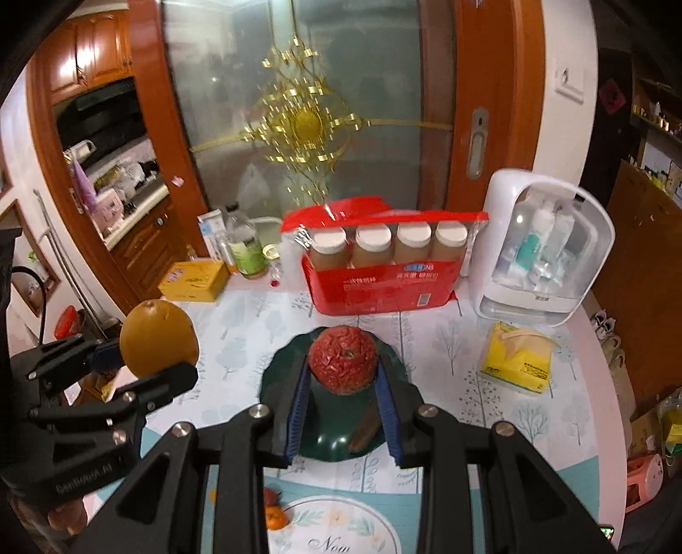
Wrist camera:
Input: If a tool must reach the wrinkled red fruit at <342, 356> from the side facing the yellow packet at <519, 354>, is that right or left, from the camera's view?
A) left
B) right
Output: B
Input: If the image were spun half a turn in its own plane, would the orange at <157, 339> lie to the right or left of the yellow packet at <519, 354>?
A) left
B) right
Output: B
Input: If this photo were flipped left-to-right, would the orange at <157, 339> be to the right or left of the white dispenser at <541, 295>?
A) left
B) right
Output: B
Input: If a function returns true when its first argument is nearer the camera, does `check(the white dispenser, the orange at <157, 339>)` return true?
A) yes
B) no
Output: B
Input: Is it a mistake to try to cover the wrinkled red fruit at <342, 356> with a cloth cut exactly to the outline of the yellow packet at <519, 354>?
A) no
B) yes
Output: A
